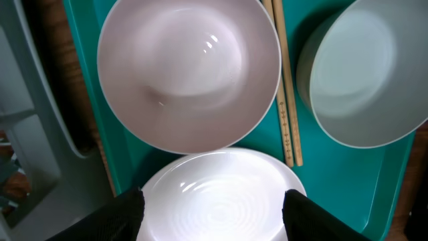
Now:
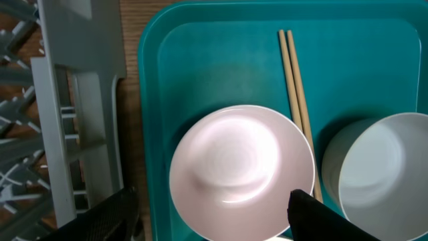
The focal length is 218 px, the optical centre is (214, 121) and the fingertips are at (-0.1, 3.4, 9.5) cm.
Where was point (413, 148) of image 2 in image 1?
[406, 39]
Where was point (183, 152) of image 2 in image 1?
[124, 55]
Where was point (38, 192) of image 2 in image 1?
out of view
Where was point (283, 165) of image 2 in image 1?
[250, 65]
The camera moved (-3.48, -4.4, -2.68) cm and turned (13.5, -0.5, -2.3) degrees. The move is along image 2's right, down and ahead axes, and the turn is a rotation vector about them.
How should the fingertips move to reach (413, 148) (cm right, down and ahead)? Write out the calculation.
Match in image 1: (406, 39)
Lens distortion: small
With the camera's turn undone = (406, 39) rotated by (-13.5, 0.5, 2.3) degrees = (401, 101)
Parallax in y = 101 - 148 = -47 px
Pixels from centre = 101 - 121 = -20 px
Depth = (focal length * move down - pixels from centre * move ahead) / parallax = (218 * (-4.4) - (-20) * (-2.68)) / (-47) = (-959.2 - 53.6) / (-47) = -1012.8 / (-47) = 21.5 cm
Right of the camera ~ 19.9 cm
Down from the camera ~ 2.7 cm
From the fingertips = (right, down, depth) - fingertips = (19.9, 2.7, 21.5) - (-0.1, 3.4, 9.5) = (20.0, -0.7, 12.0) cm
If I closed now, would that point be between the fingertips? no
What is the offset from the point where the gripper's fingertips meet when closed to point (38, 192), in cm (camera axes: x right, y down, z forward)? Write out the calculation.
Match in image 1: out of view, so can't triangulate
Depth by eye ~ 19.7 cm
Right of the camera ~ -16.1 cm
Down from the camera ~ 6.5 cm
From the fingertips = (right, down, depth) - fingertips = (-16.1, 6.5, 19.7) - (-0.1, 3.4, 9.5) = (-16.0, 3.1, 10.2) cm
If I closed now, would that point be between the fingertips? no
